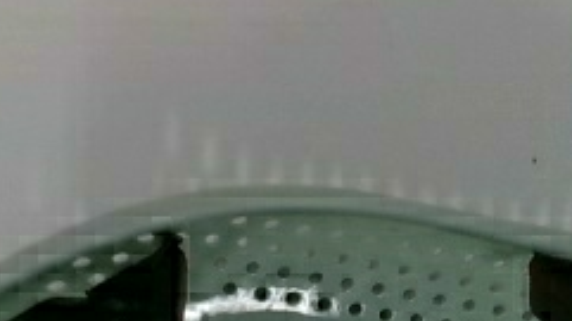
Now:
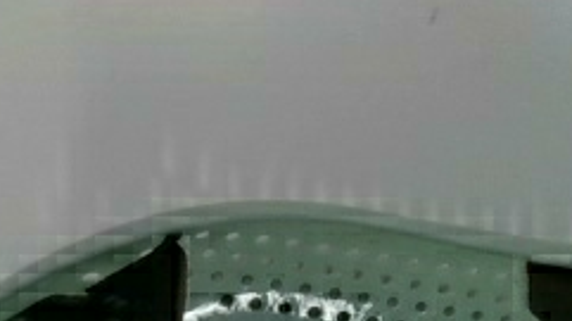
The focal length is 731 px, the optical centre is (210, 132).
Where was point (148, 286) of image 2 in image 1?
on the gripper
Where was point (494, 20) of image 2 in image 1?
out of view
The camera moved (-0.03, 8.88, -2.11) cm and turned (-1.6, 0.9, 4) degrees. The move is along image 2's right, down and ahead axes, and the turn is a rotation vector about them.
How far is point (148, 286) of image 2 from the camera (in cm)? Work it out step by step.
Same point in image 1: it moves with the camera, so can't triangulate
Depth ≈ 13.0 cm
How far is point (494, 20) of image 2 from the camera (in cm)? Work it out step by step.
Same point in image 1: out of view, so can't triangulate
Depth ≈ 18.0 cm
